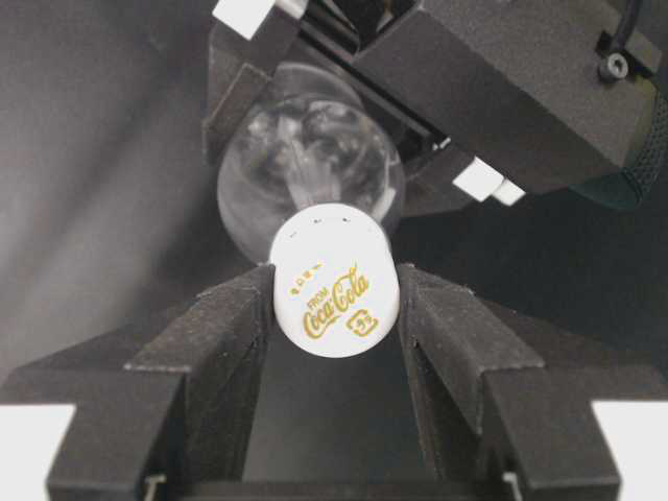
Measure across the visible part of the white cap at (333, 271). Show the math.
Real span ~ 3.9 cm
Endpoints: (328, 204), (341, 357)
Apparent span = sqrt((341 - 328)**2 + (357 - 204)**2) = 154 px
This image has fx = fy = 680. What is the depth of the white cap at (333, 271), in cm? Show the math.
Distance = focal length * real span / apparent span = 680 * 3.9 / 154 = 17.2 cm
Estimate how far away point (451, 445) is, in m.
0.12
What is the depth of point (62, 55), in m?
0.32
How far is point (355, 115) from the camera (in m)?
0.23
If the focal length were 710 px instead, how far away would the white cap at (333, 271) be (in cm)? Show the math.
Distance = focal length * real span / apparent span = 710 * 3.9 / 154 = 18.0 cm
